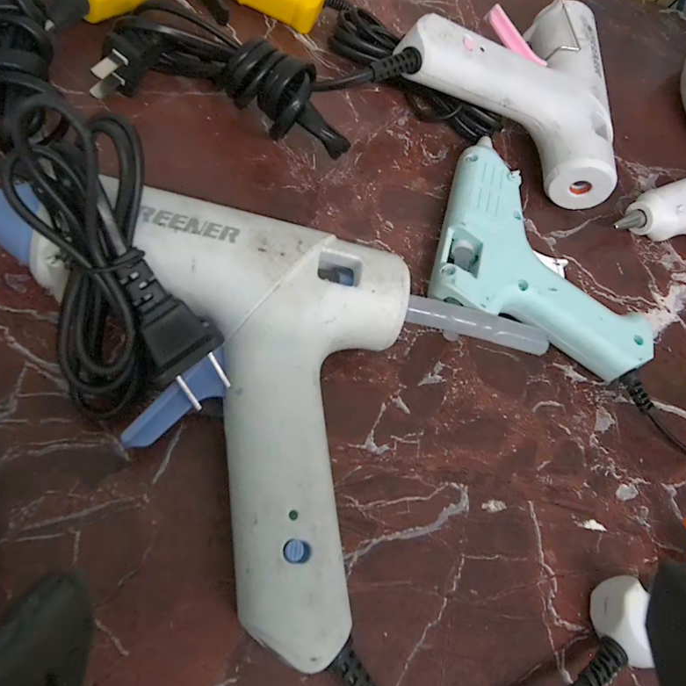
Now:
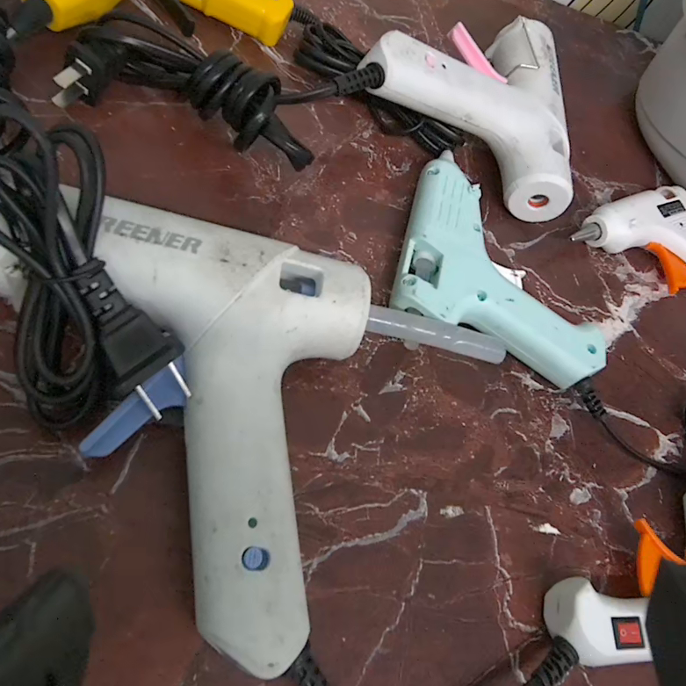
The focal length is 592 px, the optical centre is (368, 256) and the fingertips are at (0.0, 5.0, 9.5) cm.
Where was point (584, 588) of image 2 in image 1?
[632, 587]
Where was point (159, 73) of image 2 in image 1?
[194, 62]
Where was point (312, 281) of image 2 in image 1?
[350, 270]
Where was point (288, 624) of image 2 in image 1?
[330, 617]
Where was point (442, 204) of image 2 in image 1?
[481, 191]
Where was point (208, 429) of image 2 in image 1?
[248, 419]
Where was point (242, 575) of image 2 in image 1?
[284, 568]
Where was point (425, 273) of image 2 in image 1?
[464, 262]
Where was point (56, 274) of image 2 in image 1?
[97, 264]
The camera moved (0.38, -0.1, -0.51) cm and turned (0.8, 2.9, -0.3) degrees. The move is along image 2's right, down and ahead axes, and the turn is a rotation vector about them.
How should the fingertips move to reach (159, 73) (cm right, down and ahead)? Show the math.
In image 1: (194, 62)
Lens distortion: small
Without the rotation = (194, 62) rotated by (-0.8, -2.9, 0.3) degrees = (163, 67)
Parallax in y = 67 - 73 = -6 px, too small to triangulate
Estimated depth ≈ 30.0 cm
Right of the camera ≈ -10.6 cm
Down from the camera ≈ -8.7 cm
Offset = (right, down, depth) - fingertips = (-10.6, -8.7, 30.0) - (0.0, 5.0, 9.5) = (-10.6, -13.7, 20.5) cm
Between the fingers? no
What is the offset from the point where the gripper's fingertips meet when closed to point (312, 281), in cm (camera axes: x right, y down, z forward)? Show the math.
In image 1: (350, 270)
Lens distortion: small
Without the rotation = (350, 270) rotated by (-0.8, -2.9, 0.3) degrees = (320, 278)
Parallax in x = 320 - 312 = 8 px, too small to triangulate
Estimated depth ≈ 24.6 cm
Right of the camera = (x - centre x) × depth / focal length = (312 - 368) × 24.6 / 592 = -2.3 cm
Down from the camera = (y - centre y) × depth / focal length = (281 - 256) × 24.6 / 592 = 1.0 cm
Offset = (right, down, depth) - fingertips = (-2.3, 1.0, 24.6) - (0.0, 5.0, 9.5) = (-2.3, -4.0, 15.1) cm
Between the fingers? no
